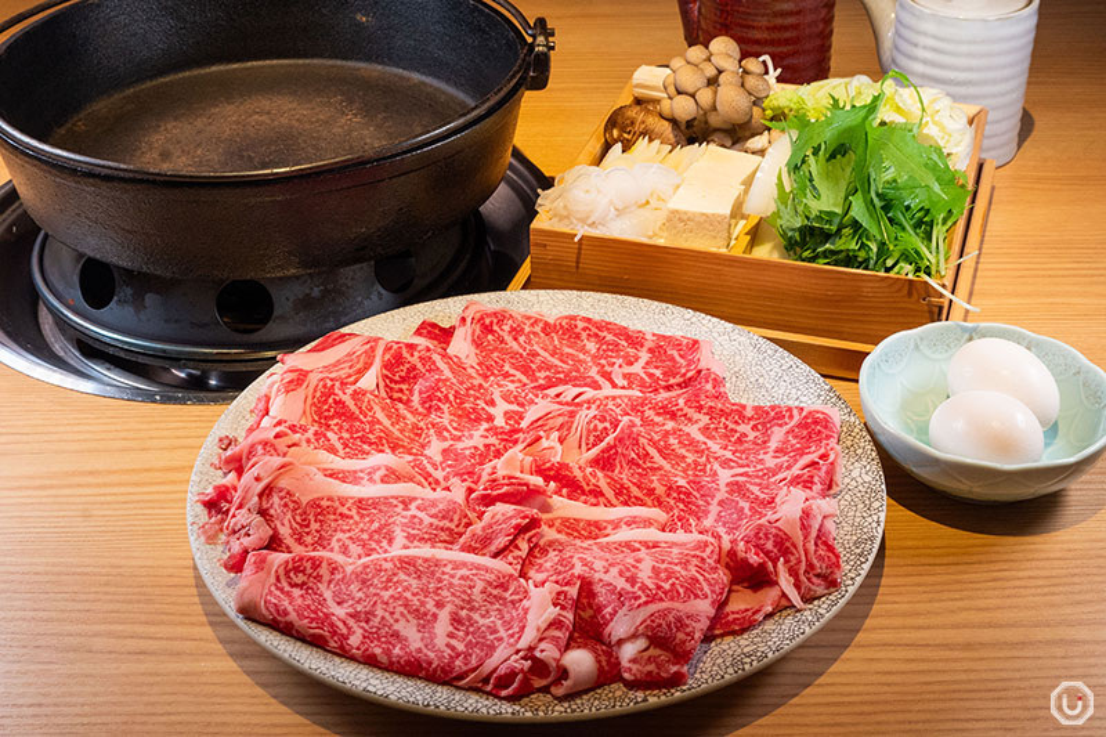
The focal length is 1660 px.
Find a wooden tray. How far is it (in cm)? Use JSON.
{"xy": [770, 285], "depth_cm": 87.3}
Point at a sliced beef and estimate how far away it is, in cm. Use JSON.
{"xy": [415, 613], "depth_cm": 69.2}
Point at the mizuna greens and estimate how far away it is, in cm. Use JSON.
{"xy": [867, 192], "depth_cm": 86.3}
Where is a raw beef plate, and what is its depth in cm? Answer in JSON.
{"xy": [520, 502], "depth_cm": 73.2}
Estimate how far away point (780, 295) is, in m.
0.874
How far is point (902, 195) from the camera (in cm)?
86.8
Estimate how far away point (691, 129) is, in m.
0.994
